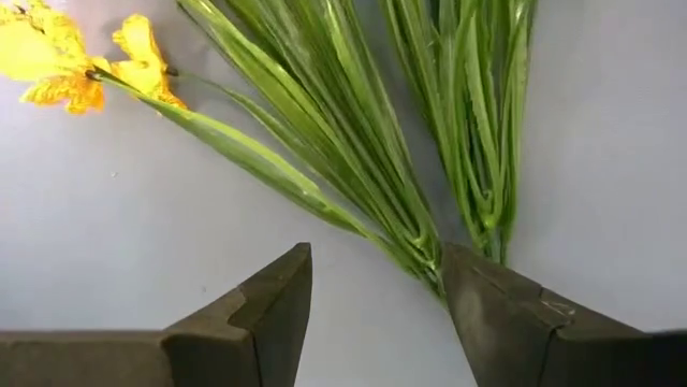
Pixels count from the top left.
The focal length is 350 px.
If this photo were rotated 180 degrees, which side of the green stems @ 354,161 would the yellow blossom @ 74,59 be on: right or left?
Right
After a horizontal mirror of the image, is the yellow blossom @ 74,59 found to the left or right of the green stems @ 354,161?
Right
